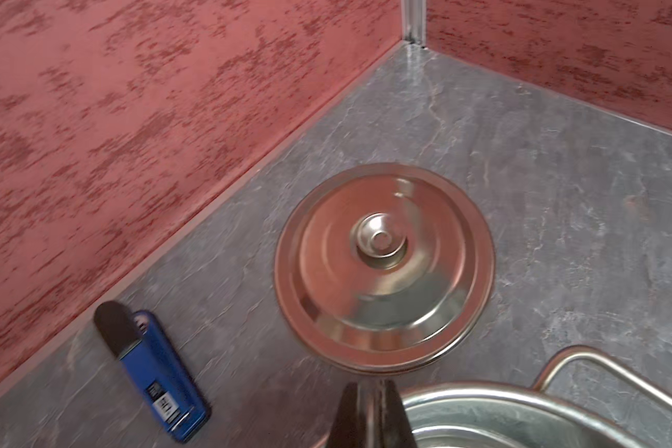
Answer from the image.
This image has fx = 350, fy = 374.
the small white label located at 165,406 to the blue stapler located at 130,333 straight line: 7.9 centimetres.
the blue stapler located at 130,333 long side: 15.0 centimetres.
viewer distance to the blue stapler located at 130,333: 34.7 centimetres.
